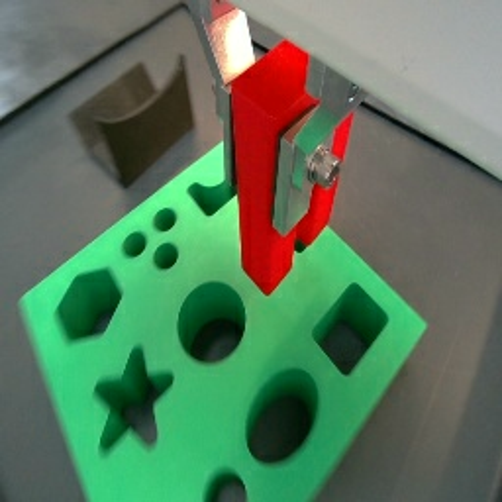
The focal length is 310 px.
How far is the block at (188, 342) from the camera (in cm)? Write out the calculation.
Physical size ≈ 23.2 cm
Edges: (90, 244), (325, 479)
Apparent size = √((325 − 90)² + (479 − 244)²) = 332 px
Depth = focal length × physical size ÷ apparent size = 310 × 23.2 ÷ 332 = 21.7 cm
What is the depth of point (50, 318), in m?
0.243
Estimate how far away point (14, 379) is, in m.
0.273
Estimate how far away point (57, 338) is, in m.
0.234
